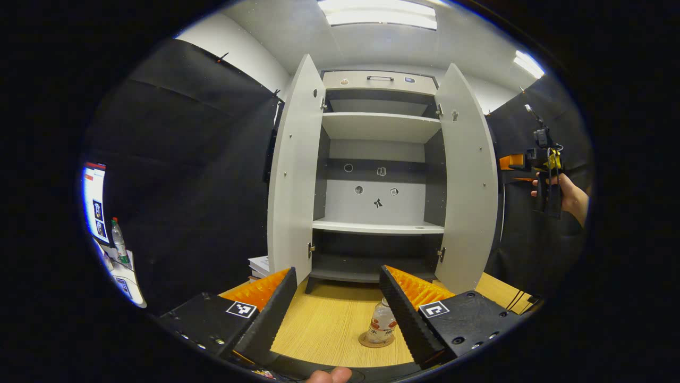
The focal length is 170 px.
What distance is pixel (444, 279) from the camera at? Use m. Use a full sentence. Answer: In this image, the depth of pixel (444, 279) is roughly 0.419 meters.
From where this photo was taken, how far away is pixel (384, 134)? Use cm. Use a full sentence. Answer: Pixel (384, 134) appears at a camera distance of 71.1 centimeters.
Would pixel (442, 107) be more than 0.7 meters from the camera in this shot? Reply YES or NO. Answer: NO
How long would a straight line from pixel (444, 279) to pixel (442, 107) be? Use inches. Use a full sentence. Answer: Measured point to point, pixel (444, 279) and pixel (442, 107) are 26.7 inches apart.
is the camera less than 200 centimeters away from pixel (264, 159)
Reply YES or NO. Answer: YES
